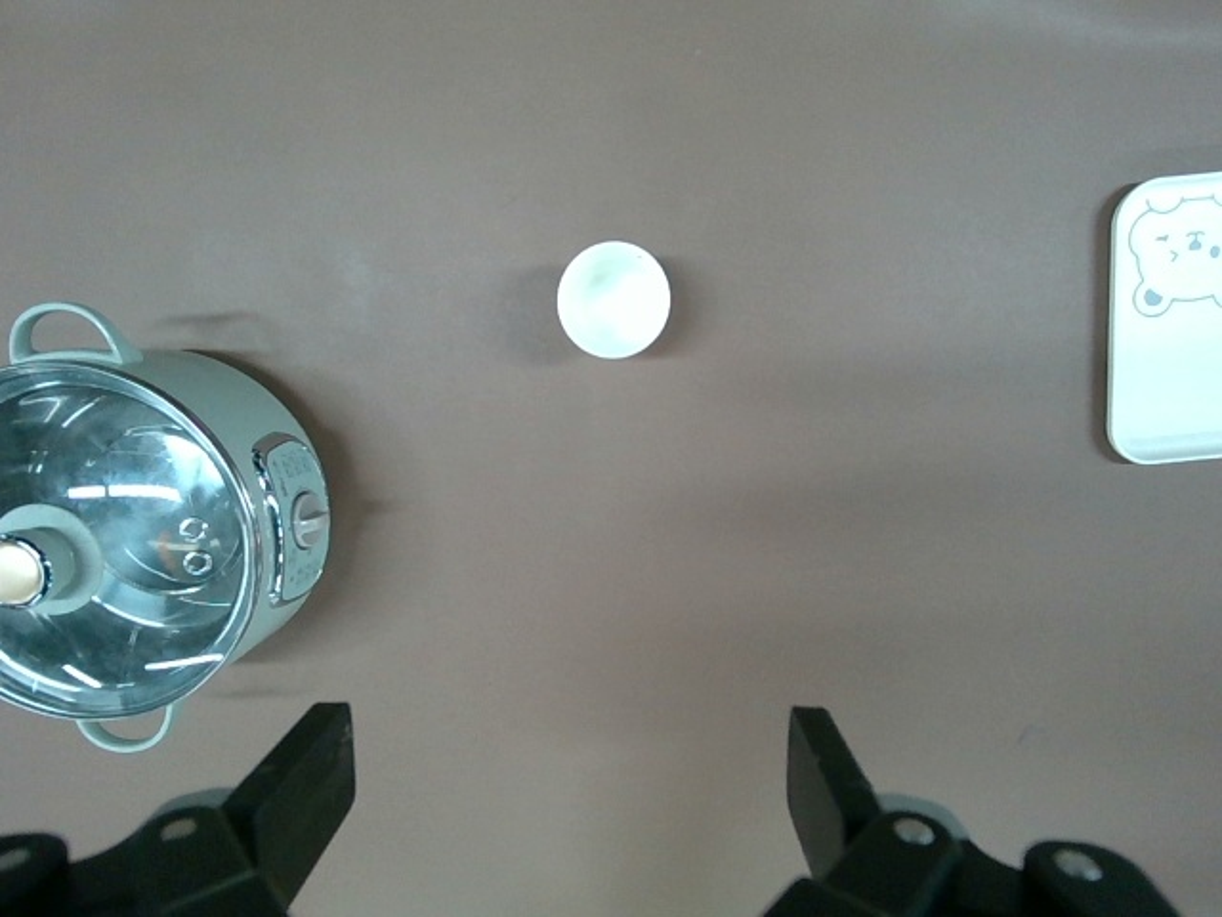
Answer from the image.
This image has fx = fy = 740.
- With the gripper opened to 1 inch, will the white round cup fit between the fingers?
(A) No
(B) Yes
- A
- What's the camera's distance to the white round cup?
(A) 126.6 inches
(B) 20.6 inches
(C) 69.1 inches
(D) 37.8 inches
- B
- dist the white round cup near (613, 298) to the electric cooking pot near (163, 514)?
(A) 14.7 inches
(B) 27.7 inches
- A
